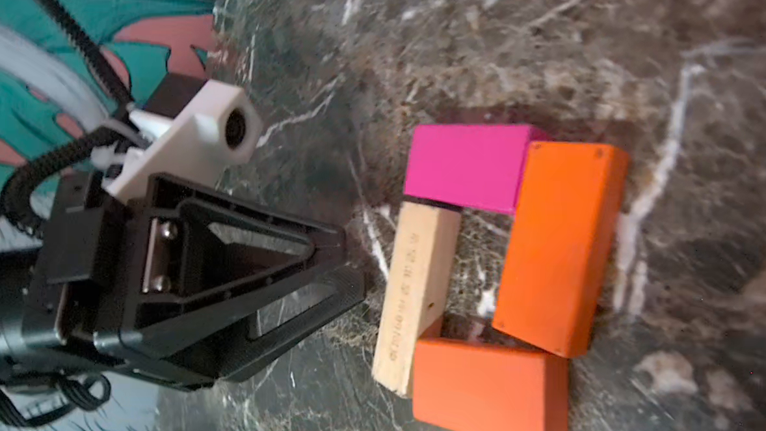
[request] Would you mind estimating how wide the plain tan wooden plank at (416,295) is?
[reply] ~2.8 centimeters
[request] I need the length of the plain tan wooden plank at (416,295).
[reply] ~7.4 centimeters
[request] Pick the nearer of the long orange block at (561,247) and the magenta rectangular block at (465,166).
[reply] The long orange block
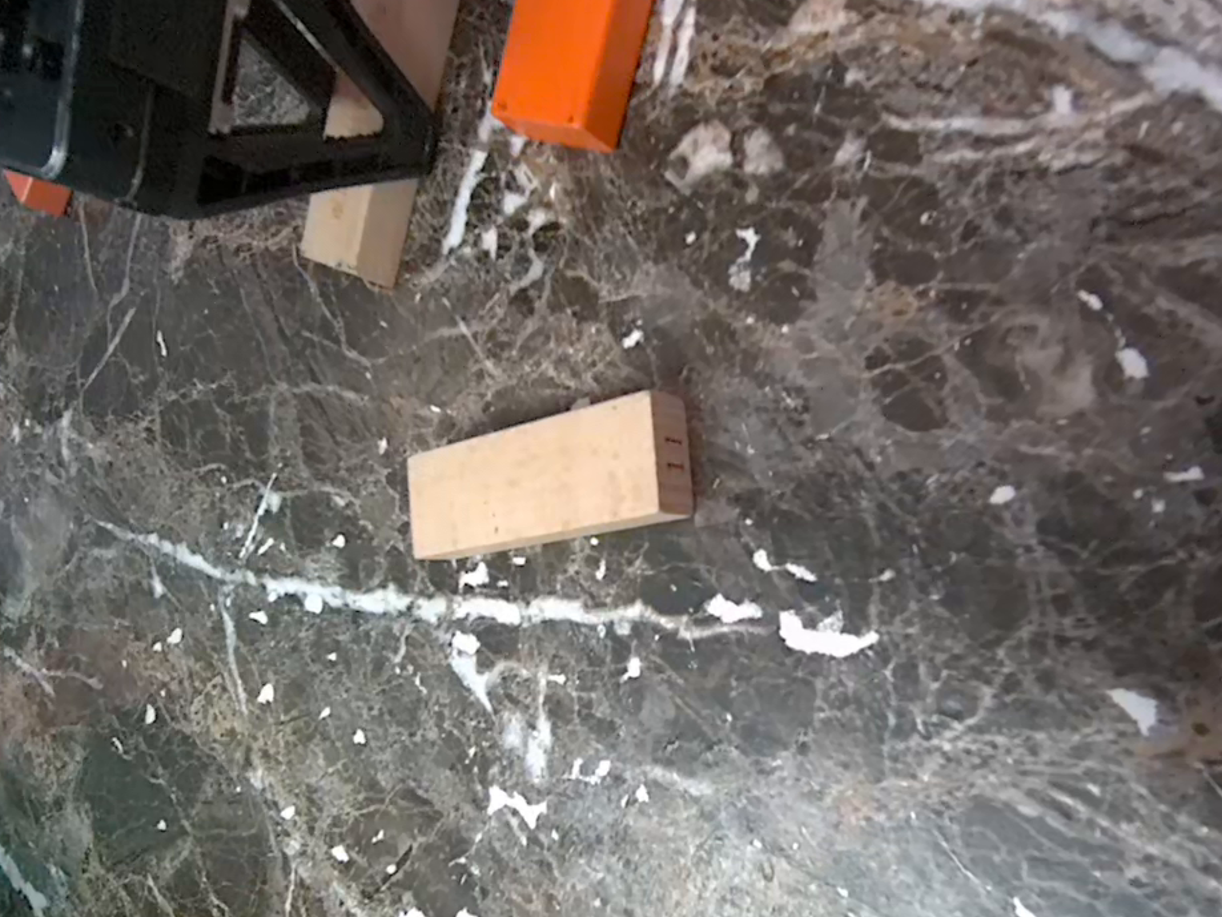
[request] Would you mind estimating how wide the loose tan block at (546,475) is?
[reply] ~2.6 centimeters
